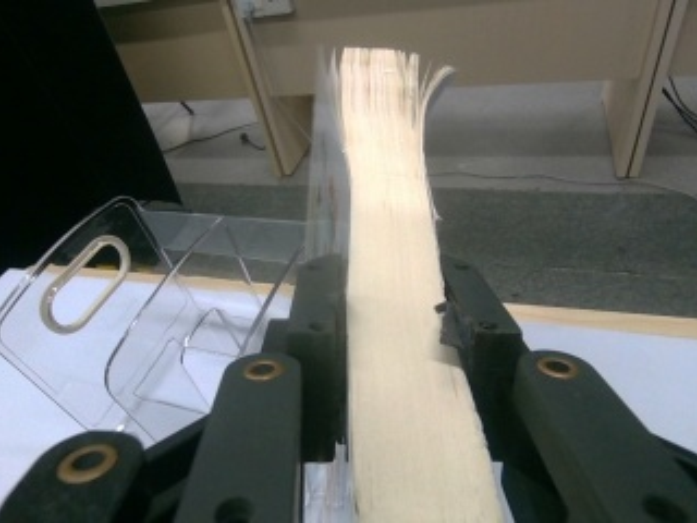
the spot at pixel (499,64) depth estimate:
133 cm
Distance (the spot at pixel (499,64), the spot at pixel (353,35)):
43 cm
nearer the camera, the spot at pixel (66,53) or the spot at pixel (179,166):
The spot at pixel (66,53)
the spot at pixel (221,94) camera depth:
169 cm
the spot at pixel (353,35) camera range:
139 cm
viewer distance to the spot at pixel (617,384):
33 cm
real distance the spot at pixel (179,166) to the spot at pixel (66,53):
82 cm
